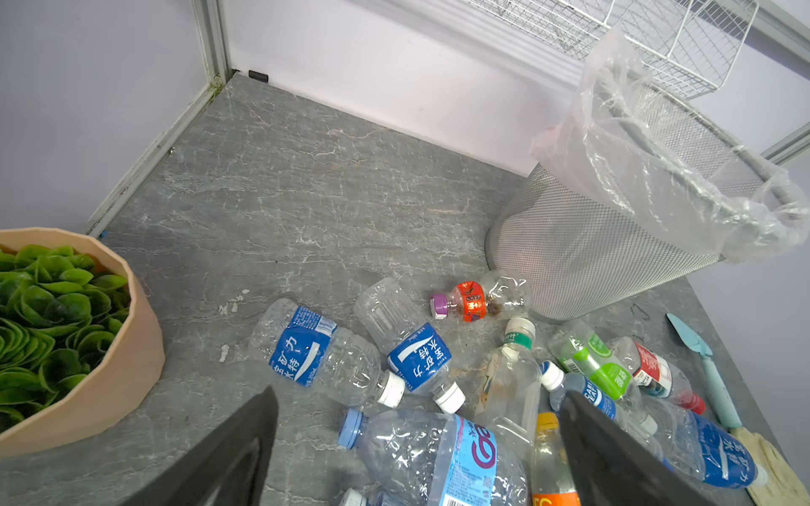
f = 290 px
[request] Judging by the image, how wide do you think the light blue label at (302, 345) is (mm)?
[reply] 46 millimetres
